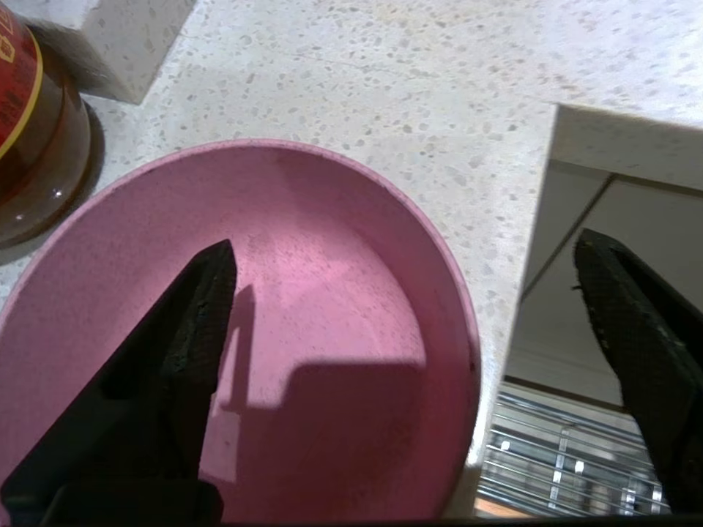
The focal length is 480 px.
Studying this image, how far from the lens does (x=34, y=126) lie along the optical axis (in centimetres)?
17.3

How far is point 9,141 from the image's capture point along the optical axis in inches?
6.54

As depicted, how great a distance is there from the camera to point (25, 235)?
19.5cm

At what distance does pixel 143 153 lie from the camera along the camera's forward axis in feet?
0.70

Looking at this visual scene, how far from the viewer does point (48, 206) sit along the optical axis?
189 mm

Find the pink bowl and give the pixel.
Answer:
(315, 307)

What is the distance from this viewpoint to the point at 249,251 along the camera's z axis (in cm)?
18.3

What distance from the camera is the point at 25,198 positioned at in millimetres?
179

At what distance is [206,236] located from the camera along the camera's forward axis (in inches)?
6.98
